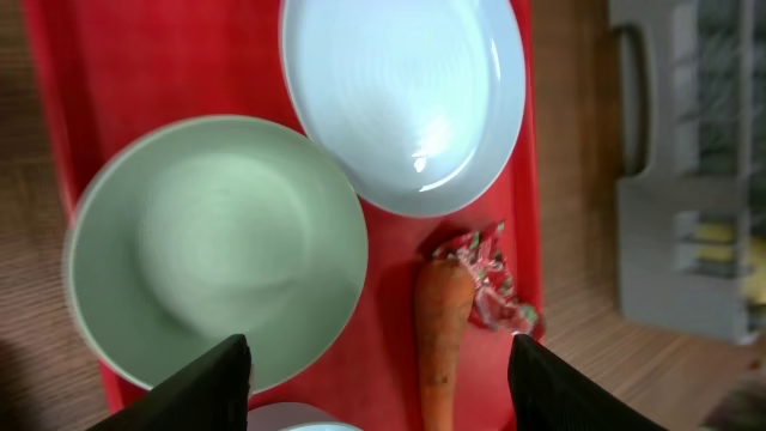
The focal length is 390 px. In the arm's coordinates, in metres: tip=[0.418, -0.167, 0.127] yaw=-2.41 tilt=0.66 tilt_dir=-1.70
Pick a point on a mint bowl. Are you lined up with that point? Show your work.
Mint bowl: pixel (216, 252)
Where the gripper would land if lowered straight down: (255, 268)
Offset right in the image ≈ -0.019 m
Offset up in the image ≈ 0.010 m
Image right, in the arm's axes = (cos(yaw), sin(yaw)) = (cos(-2.41), sin(-2.41)) = (-0.744, -0.668)
Image up, in the arm's axes = (-sin(yaw), cos(yaw)) = (0.668, -0.744)
Move = offset right · image right + offset up · image up = -0.019 · (-0.744, -0.668) + 0.010 · (0.668, -0.744) = (0.021, 0.005) m
New position = tip + move = (0.418, -0.167) + (0.021, 0.005) = (0.439, -0.162) m
Length of the move = √(0.021² + 0.005²) = 0.022 m
Lined up (within 0.02 m)? 0.022 ≥ 0.02, so no
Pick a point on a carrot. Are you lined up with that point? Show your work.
Carrot: pixel (439, 337)
Where the gripper would land if lowered straight down: (255, 268)
Offset right in the image ≈ 0.111 m
Offset up in the image ≈ -0.050 m
Image right, in the arm's axes = (cos(yaw), sin(yaw)) = (cos(-2.41), sin(-2.41)) = (-0.744, -0.668)
Image up, in the arm's axes = (-sin(yaw), cos(yaw)) = (0.668, -0.744)
Move = offset right · image right + offset up · image up = 0.111 · (-0.744, -0.668) + (-0.050) · (0.668, -0.744) = (-0.116, -0.037) m
New position = tip + move = (0.418, -0.167) + (-0.116, -0.037) = (0.302, -0.204) m
Length of the move = √((-0.116)² + (-0.037)²) = 0.122 m
Lined up (within 0.02 m)? 0.122 ≥ 0.02, so no
